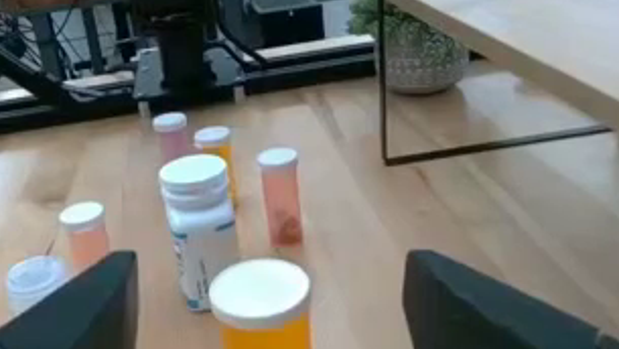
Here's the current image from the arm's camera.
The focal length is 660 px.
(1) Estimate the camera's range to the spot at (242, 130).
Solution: The camera is 65.3 centimeters from the spot at (242, 130).
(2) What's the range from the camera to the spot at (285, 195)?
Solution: 43.7 centimeters or so.
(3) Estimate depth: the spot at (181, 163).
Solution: It's about 38.0 centimeters away.
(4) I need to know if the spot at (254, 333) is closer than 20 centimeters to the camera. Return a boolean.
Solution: false
